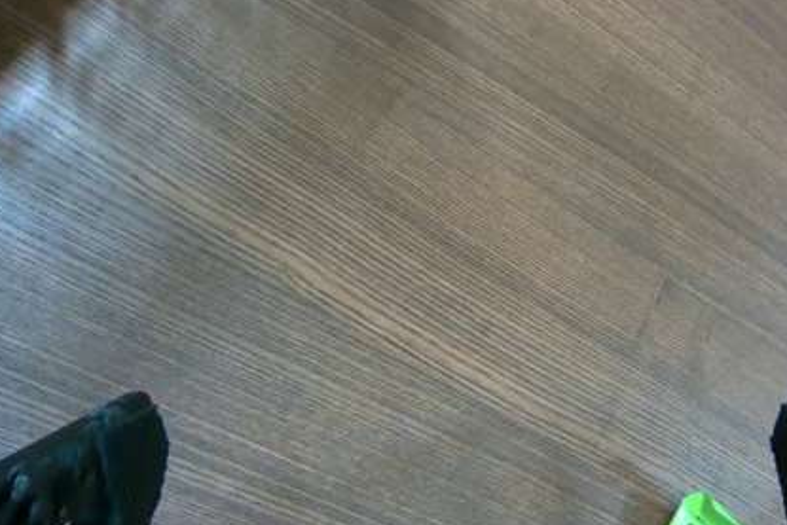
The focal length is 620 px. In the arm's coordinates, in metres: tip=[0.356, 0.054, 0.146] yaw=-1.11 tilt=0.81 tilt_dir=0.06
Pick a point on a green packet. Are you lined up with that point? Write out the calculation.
Green packet: at (710, 516)
Spot straight below the gripper: (309, 397)
Gap right in the picture: about 0.176 m
Gap up in the picture: about -0.050 m
Picture right, in the arm's axes = (cos(yaw), sin(yaw)) = (cos(-1.11), sin(-1.11)) = (0.445, -0.896)
Picture up, in the arm's axes = (-sin(yaw), cos(yaw)) = (0.896, 0.445)
Move = gap right * picture right + gap up * picture up = 0.176 * (0.445, -0.896) + (-0.050) * (0.896, 0.445) = (0.034, -0.180) m
Target = tip + move = (0.356, 0.054) + (0.034, -0.180) = (0.390, -0.126) m
Length of the move = sqrt(0.034^2 + (-0.180)^2) = 0.183 m
Lined up (within 0.02 m)? 0.183 >= 0.02, so no
